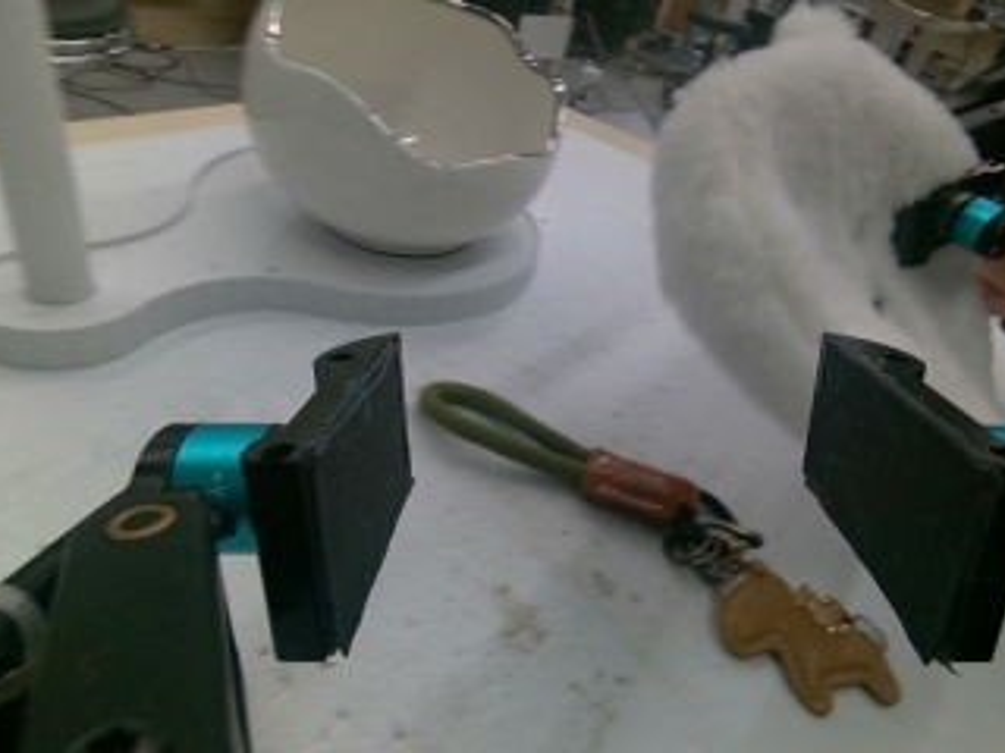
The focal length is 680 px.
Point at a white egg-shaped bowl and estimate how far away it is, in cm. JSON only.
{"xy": [403, 108], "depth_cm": 34.9}
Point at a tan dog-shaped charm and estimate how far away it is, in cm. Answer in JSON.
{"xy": [783, 622], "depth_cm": 20.4}
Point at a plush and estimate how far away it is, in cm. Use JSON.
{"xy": [805, 142], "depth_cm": 19.0}
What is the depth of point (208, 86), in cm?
217.9
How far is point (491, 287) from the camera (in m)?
0.310
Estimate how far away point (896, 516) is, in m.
0.085
